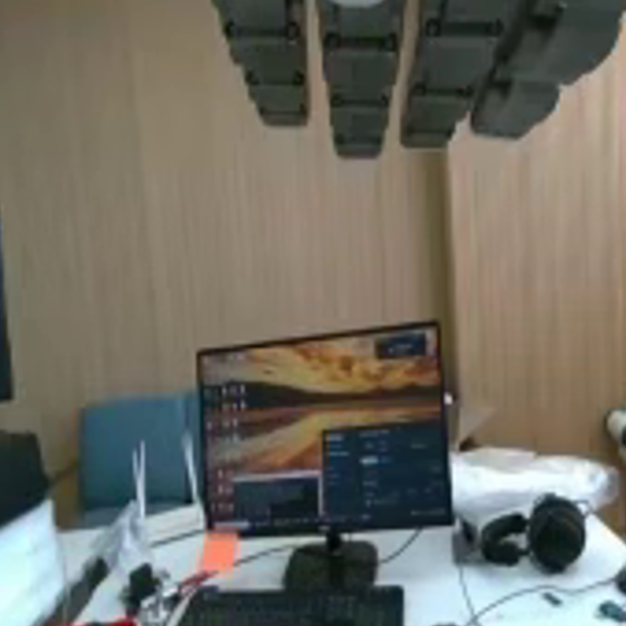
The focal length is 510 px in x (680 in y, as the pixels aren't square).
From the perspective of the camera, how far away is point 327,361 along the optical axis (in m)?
1.089

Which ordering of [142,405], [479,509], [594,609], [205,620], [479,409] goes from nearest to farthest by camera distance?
1. [594,609]
2. [205,620]
3. [479,509]
4. [479,409]
5. [142,405]

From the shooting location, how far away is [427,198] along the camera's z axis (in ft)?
8.702

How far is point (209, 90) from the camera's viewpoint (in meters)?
2.716

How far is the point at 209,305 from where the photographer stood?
8.952 feet

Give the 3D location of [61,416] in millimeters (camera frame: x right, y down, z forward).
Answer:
(-1380, 430, 2792)

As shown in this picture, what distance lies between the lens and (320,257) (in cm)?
269.0

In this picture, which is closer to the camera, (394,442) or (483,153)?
(394,442)

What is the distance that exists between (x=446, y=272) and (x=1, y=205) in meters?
2.406

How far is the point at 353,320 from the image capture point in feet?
8.803

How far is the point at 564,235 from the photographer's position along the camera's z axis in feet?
8.137

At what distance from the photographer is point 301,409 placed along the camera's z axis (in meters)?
1.094

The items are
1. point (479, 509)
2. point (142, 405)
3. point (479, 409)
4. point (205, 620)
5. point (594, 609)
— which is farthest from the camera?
point (142, 405)

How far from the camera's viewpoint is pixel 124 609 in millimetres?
1061

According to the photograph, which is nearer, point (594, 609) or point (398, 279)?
point (594, 609)

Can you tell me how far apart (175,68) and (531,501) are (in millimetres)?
2404

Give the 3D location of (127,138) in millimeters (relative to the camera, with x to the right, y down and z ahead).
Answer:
(-982, -695, 2752)

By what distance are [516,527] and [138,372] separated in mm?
2183

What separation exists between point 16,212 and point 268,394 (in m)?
2.329

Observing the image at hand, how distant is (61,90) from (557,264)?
266.6 centimetres

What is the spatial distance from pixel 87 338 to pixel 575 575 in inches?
99.86

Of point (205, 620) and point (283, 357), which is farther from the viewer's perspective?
point (283, 357)

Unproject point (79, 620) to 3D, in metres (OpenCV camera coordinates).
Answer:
(-0.489, 0.486, 1.047)
